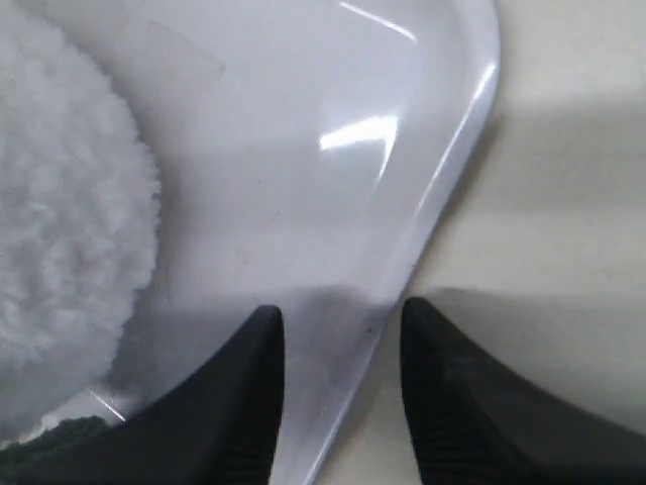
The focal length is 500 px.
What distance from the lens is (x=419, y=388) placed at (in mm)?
101

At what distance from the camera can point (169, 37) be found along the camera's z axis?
0.159m

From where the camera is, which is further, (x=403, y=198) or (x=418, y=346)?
(x=403, y=198)

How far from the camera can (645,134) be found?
0.109 metres

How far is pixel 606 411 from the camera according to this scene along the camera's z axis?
120mm

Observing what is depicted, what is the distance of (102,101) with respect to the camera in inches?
5.54

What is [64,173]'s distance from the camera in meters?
0.124

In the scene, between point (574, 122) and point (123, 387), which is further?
point (123, 387)

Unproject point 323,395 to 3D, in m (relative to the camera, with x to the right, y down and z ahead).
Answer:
(0.000, 0.053, 0.154)

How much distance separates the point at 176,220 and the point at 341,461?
0.308 feet

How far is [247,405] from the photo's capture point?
0.257 ft

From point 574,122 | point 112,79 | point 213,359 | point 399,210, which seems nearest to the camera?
point 213,359

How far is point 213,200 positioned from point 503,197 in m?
0.088

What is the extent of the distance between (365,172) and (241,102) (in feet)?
0.148

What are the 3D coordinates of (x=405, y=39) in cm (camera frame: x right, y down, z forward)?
(2.1, -4.7, 12.8)

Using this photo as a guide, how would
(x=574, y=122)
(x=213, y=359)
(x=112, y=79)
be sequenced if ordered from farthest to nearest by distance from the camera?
(x=112, y=79) → (x=574, y=122) → (x=213, y=359)

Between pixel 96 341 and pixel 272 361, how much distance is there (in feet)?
0.246

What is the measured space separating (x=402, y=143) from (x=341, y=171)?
0.062 ft

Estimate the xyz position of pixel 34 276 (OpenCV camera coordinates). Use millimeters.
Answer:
(-69, 13, 121)

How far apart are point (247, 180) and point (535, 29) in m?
0.088

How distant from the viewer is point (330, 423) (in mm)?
155

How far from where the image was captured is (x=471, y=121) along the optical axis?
0.124 meters

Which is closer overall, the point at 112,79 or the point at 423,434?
the point at 423,434
